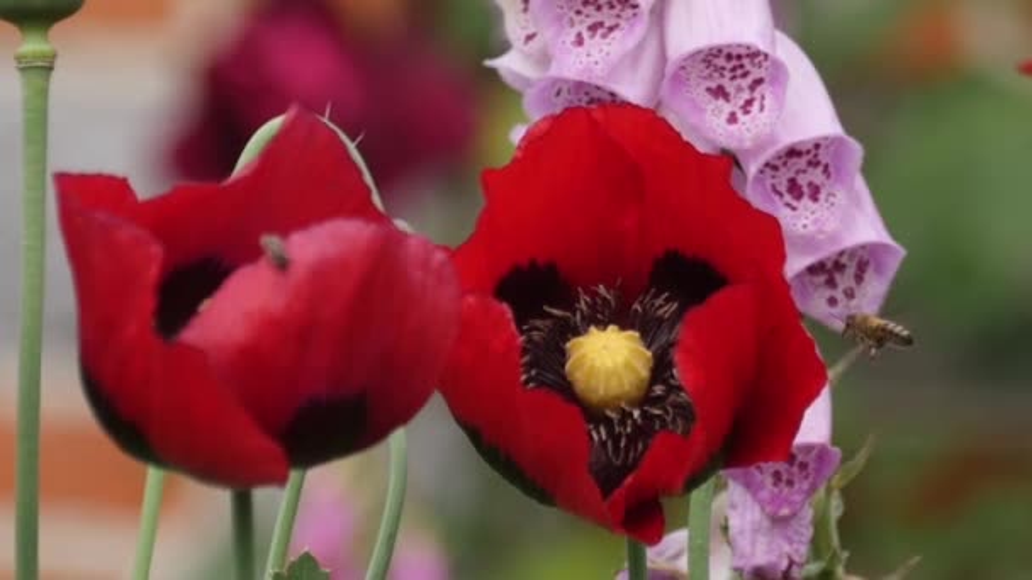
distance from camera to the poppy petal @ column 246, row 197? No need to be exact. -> Approx. 78 centimetres.
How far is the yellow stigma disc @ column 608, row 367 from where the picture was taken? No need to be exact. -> Approx. 84 centimetres.
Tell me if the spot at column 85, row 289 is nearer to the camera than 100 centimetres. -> Yep.
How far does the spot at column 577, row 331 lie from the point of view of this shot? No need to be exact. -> Approx. 86 centimetres.
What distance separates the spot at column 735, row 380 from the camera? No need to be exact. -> Approx. 80 centimetres.
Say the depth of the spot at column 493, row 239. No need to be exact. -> Approx. 83 centimetres.
